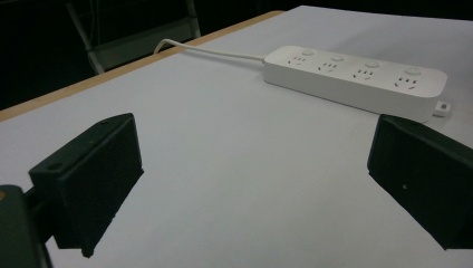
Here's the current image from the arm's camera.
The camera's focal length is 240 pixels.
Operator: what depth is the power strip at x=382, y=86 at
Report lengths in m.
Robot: ~0.251 m
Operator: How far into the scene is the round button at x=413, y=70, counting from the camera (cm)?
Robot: ~26.6 cm
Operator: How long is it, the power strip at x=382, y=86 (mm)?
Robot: ~193 mm
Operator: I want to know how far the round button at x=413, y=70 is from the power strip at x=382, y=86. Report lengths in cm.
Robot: ~5.1 cm
